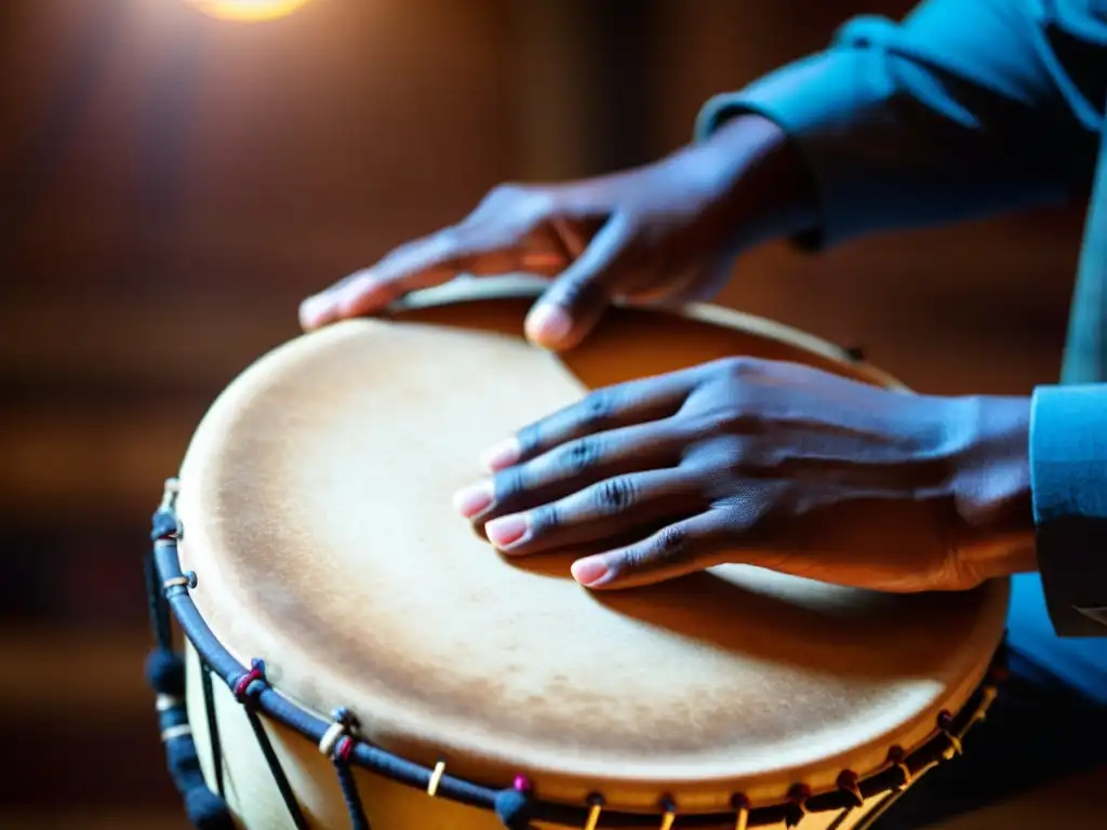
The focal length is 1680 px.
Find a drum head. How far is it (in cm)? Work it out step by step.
Location: (521, 630)
Endpoints: (195, 447), (931, 730)
Size in pixels = sqrt((931 - 195)^2 + (730 - 447)^2) = 789 px
True size ≈ 29.0 cm
Distance from the camera = focal length * true size / size in pixels = 1680 * 29.0 / 789 = 61.7 cm
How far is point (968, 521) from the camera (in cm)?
63.1
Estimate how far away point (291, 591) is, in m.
0.60
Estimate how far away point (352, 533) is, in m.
0.64
